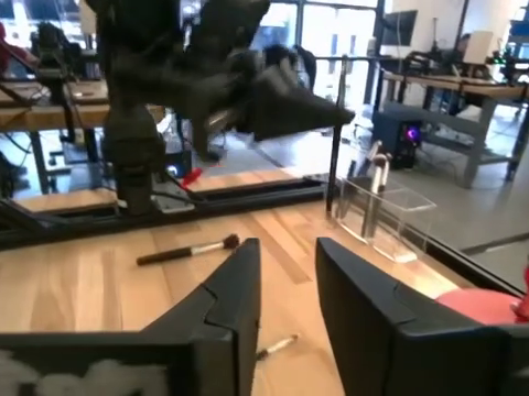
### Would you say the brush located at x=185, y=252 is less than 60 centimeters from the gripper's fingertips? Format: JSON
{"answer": true}

